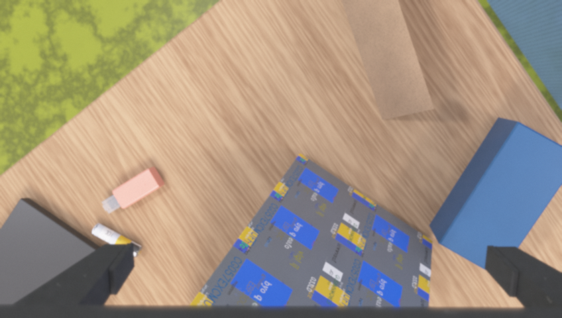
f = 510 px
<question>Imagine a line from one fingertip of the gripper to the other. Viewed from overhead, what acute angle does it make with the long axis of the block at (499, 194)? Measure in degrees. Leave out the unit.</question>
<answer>62</answer>
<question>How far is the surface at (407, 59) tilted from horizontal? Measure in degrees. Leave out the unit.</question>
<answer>60</answer>
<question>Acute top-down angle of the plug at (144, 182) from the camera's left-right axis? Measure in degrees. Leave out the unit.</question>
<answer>31</answer>
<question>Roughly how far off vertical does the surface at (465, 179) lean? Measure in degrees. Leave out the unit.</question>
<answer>0</answer>
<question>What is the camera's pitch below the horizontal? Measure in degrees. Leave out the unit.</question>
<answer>78</answer>
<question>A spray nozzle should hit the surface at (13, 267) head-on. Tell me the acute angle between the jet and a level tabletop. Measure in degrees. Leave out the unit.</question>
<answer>78</answer>
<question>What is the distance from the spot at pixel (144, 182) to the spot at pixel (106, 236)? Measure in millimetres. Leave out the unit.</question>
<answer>62</answer>
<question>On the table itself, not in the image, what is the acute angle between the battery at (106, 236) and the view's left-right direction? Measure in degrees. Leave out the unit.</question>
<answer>26</answer>
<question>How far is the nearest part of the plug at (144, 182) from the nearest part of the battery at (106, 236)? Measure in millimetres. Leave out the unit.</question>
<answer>15</answer>
